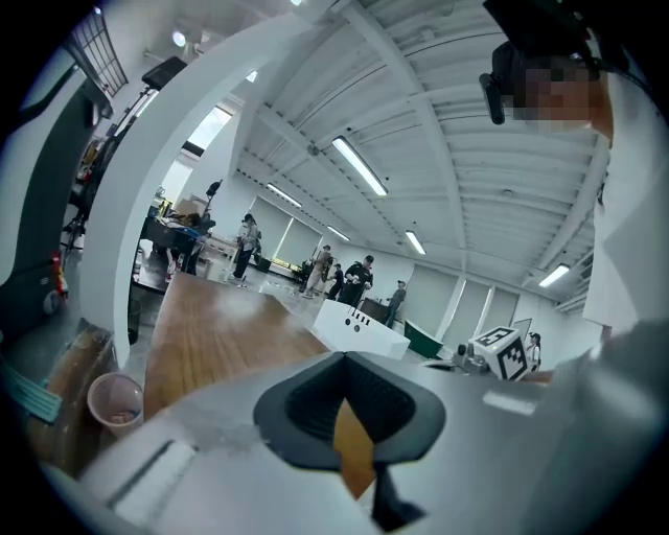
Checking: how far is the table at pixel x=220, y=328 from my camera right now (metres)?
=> The depth is 0.42 m.
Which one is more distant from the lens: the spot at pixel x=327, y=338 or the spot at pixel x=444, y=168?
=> Probably the spot at pixel x=327, y=338.
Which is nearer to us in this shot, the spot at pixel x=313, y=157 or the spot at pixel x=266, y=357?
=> That's the spot at pixel x=266, y=357.
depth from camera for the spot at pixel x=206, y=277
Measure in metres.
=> About 2.21 m from the camera.
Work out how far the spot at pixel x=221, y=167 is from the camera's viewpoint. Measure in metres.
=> Its depth is about 3.66 m.
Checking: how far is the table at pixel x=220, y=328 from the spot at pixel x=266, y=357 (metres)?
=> About 0.18 m apart.
